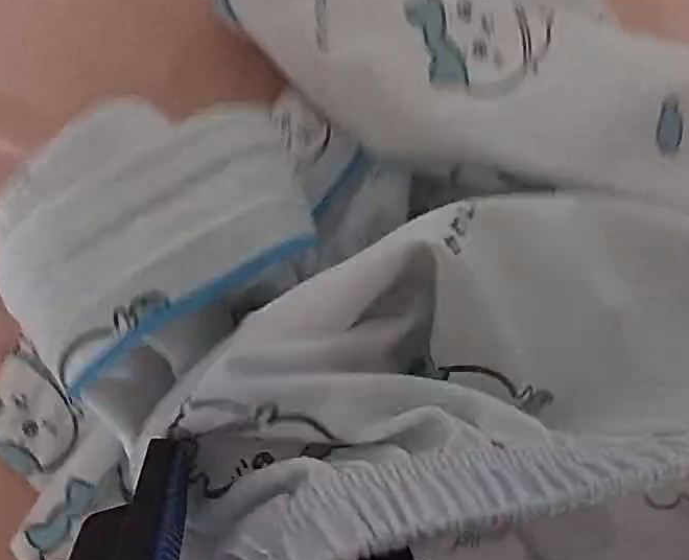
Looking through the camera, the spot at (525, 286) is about 0.15 m away.
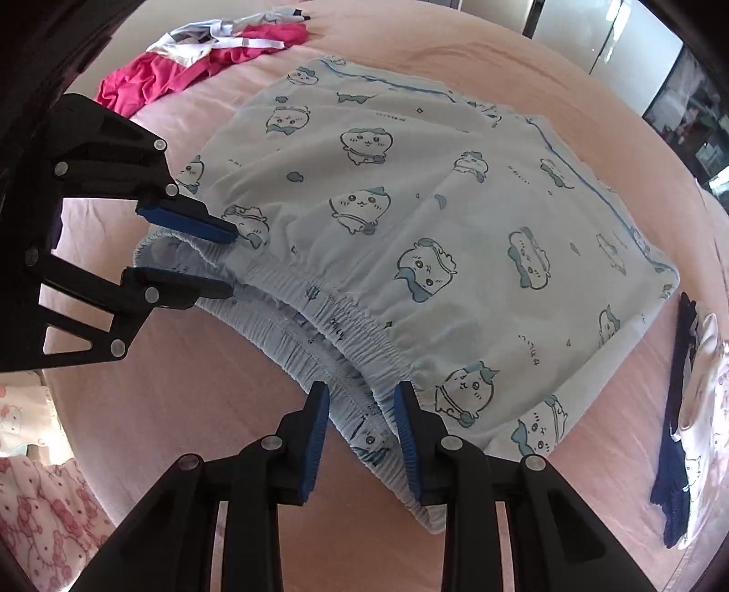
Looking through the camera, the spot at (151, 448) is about 0.13 m away.
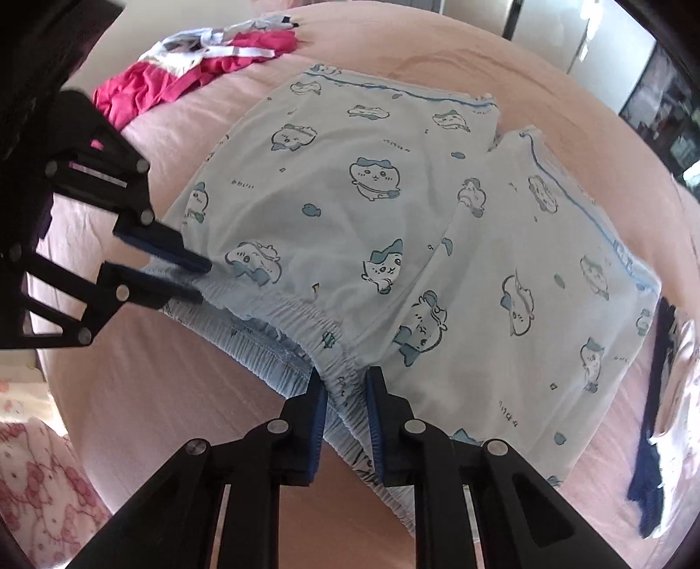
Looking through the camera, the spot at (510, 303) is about 0.15 m away.
